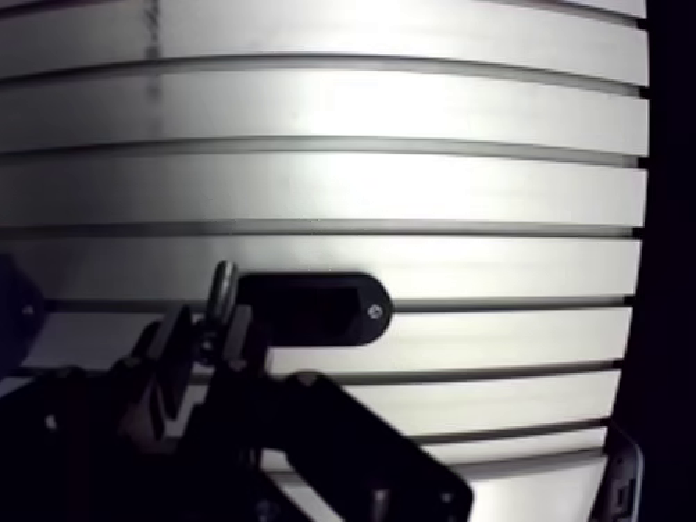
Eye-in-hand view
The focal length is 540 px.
Straight-line distance, the surface at (548, 425) to the surface at (128, 181): 34.1 centimeters.
Straight-line distance, the surface at (206, 286) to the surface at (486, 351): 18.9 centimeters.
Straight-line distance, the surface at (50, 307) to the surface at (324, 207): 19.5 centimeters.
From where the picture was taken, the surface at (128, 181) is about 30.1 centimeters away.
The front-to-back separation from the surface at (324, 207) back to the surface at (548, 425) is 5.6 centimeters.
In this image, the depth of the surface at (206, 286) is roughly 32.0 centimeters.
